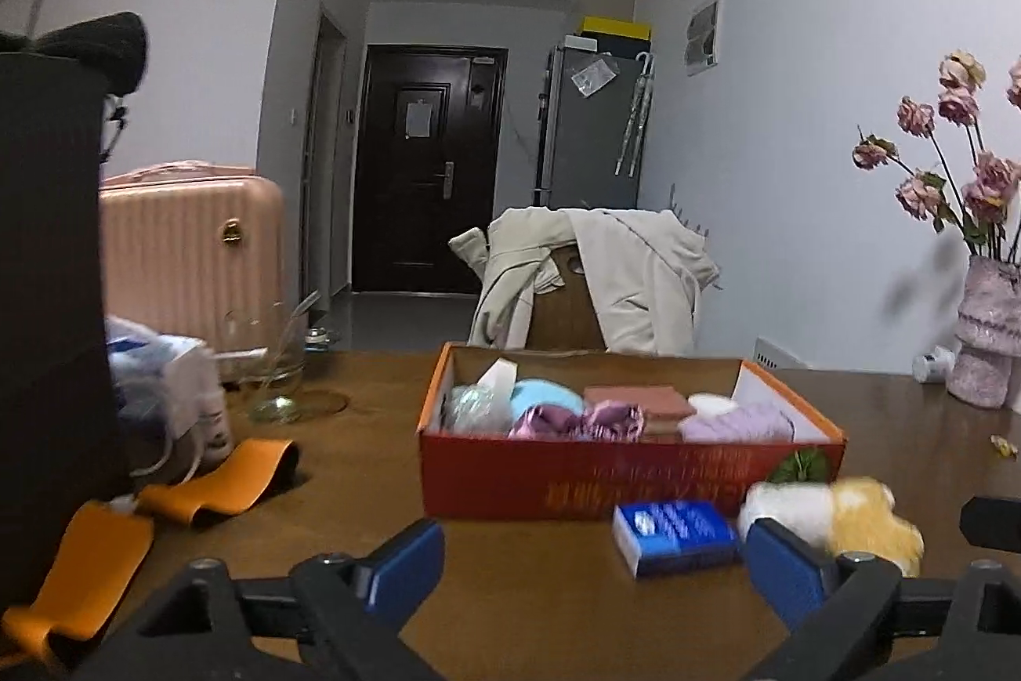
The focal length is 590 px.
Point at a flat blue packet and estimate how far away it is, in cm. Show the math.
Location: (675, 535)
Edge pixels: (615, 544), (731, 526)
Apparent size = √((731 − 615)² + (544 − 526)²) = 117 px
True size ≈ 8.2 cm
Distance from the camera = focal length × true size ÷ apparent size = 590 × 8.2 ÷ 117 = 41.4 cm
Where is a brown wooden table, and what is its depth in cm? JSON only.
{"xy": [569, 613], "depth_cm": 32.9}
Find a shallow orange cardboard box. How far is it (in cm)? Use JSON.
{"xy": [537, 480], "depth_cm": 40.6}
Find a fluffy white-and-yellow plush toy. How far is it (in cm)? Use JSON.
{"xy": [831, 516], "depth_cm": 38.0}
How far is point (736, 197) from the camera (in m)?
1.983
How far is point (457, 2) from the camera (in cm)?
399.1
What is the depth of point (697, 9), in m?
2.279
